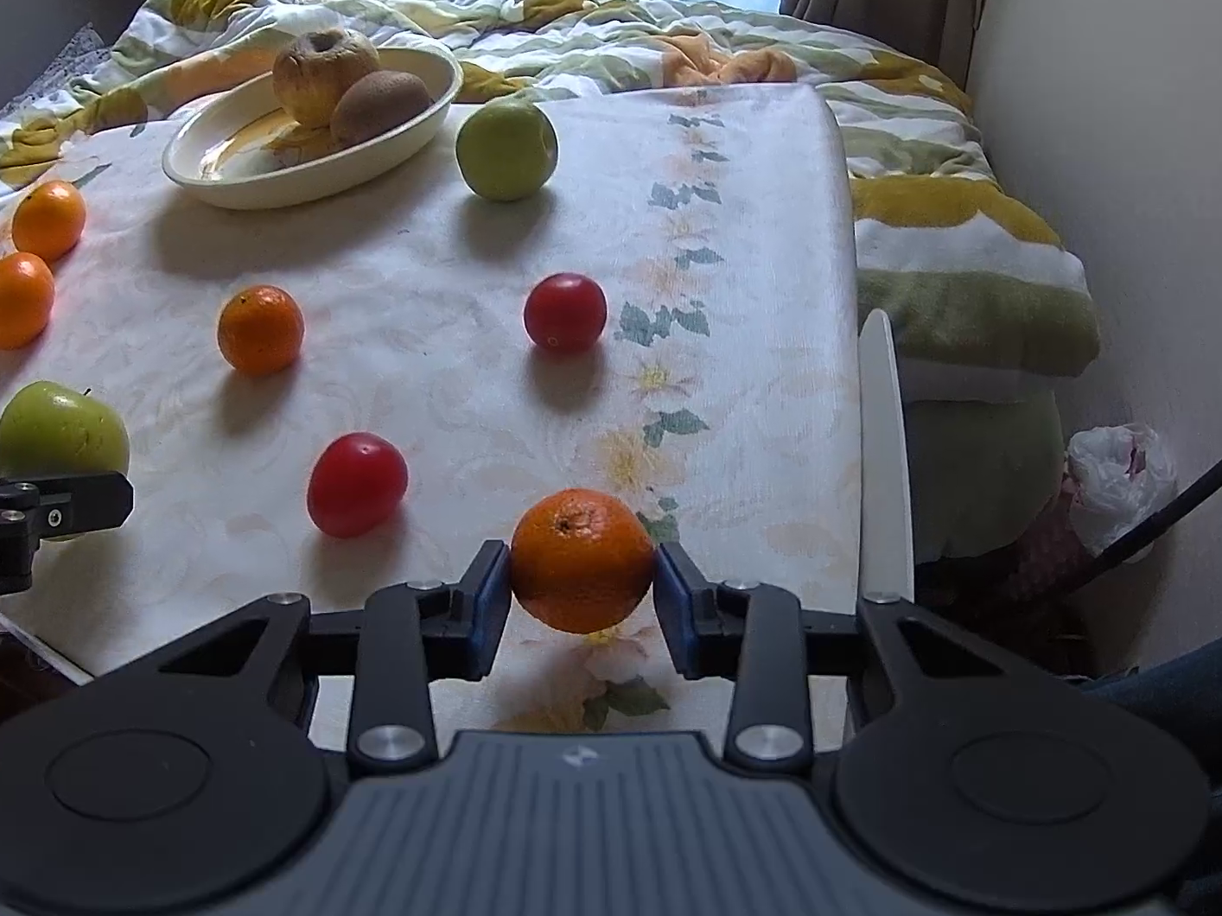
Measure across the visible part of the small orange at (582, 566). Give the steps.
Physical size ≈ 3.1 cm
Endpoints: (582, 489), (582, 633)
Apparent size = 633 − 489 = 144 px
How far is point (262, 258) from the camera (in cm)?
28.7
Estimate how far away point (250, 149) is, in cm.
36.1
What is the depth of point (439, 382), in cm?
23.2
